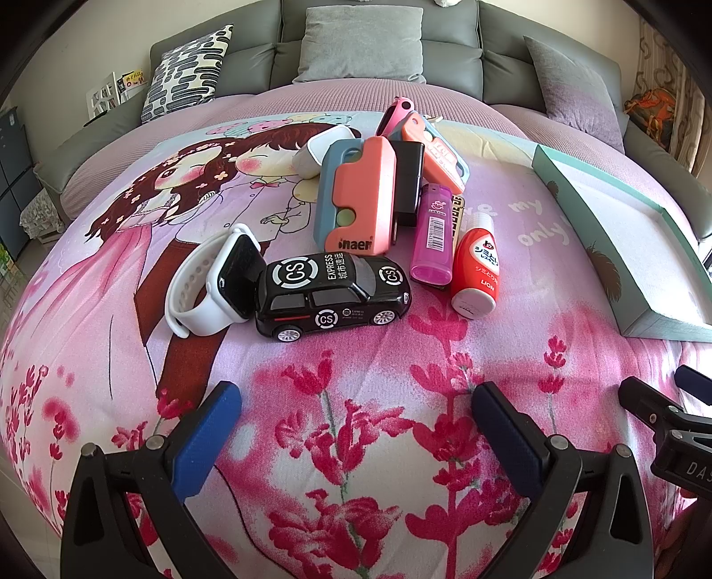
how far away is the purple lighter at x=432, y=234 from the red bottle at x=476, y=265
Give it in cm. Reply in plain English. Straight-line distance, the red bottle at x=476, y=265 to the purple lighter at x=432, y=234: 2.7cm.
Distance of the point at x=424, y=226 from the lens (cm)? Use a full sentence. The camera is separated from the point at x=424, y=226 by 13.2cm.
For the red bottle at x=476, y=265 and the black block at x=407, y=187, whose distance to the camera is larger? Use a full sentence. Depth comparison of the red bottle at x=476, y=265 and the black block at x=407, y=187: the farther is the black block.
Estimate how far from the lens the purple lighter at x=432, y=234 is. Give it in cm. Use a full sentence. The purple lighter at x=432, y=234 has a depth from the camera of 12.8cm.
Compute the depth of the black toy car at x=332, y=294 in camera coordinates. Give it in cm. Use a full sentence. From the viewpoint of this photo, the black toy car at x=332, y=294 is 10.9cm away.
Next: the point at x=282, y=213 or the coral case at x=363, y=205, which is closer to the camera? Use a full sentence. Between the point at x=282, y=213 and the coral case at x=363, y=205, the lens is nearest to the coral case at x=363, y=205.
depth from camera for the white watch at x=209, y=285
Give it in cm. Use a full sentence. The camera is separated from the white watch at x=209, y=285 by 10.5cm.
